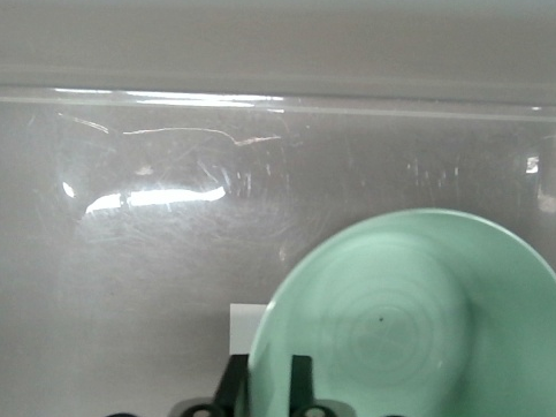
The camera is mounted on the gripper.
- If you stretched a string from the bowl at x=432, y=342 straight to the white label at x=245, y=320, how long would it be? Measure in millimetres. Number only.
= 87
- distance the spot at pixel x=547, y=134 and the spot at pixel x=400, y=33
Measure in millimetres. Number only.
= 77
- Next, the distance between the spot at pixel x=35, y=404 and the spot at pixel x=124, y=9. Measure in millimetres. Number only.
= 185
